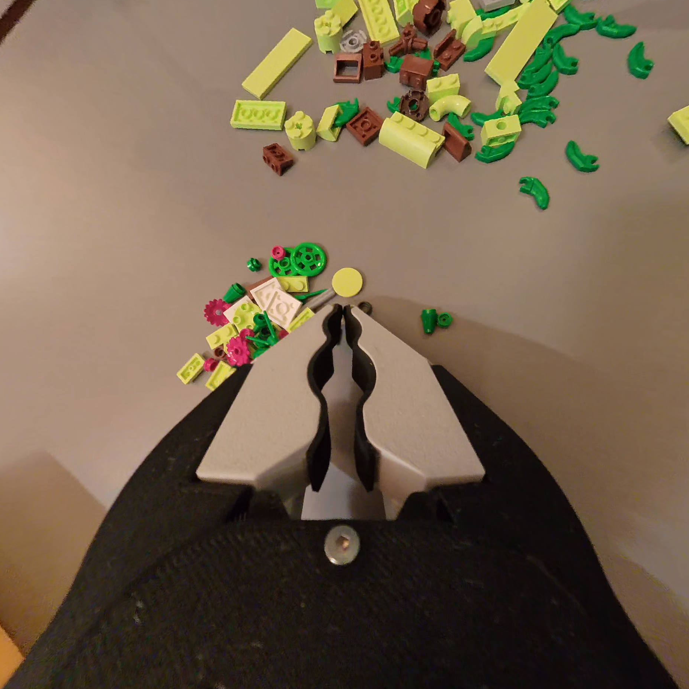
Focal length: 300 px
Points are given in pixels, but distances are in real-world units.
Straight-line distance, the spot at pixel (9, 341) to the spot at pixel (535, 490): 28 cm.
Measured from the camera, the spot at pixel (9, 341) is 19 cm away.
When the spot at pixel (477, 250) and the spot at pixel (535, 490) are compared by distance to the camera, the closer is the spot at pixel (535, 490).
Looking through the camera, the spot at pixel (456, 445) is about 7 cm away.
The spot at pixel (477, 250) lies at a distance from the spot at pixel (522, 319) of about 4 cm.
distance from the spot at pixel (456, 445) to the spot at pixel (97, 222) is roughly 24 cm
